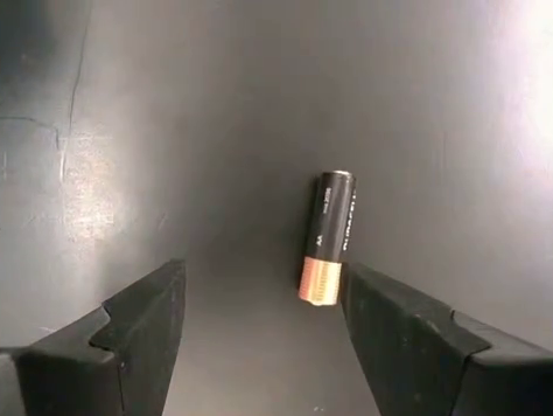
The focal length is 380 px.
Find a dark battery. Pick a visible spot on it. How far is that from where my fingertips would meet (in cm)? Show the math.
Where the fingertips would meet: pixel (263, 280), depth ≈ 11.0 cm
Dark battery: pixel (327, 244), depth ≈ 14.4 cm
Ahead = object depth - fingertip depth = 14.4 - 11.0 = 3.4 cm
Right of the fingertips ≈ 2.8 cm
Down from the fingertips ≈ -0.7 cm
Total distance = sqrt(ahead^2 + right^2 + down^2) = sqrt(3.4^2 + 2.8^2 + (-0.7)^2) = 4.5 cm
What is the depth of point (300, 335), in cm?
15.3
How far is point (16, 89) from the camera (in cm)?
14.2
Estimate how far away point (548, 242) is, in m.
0.161
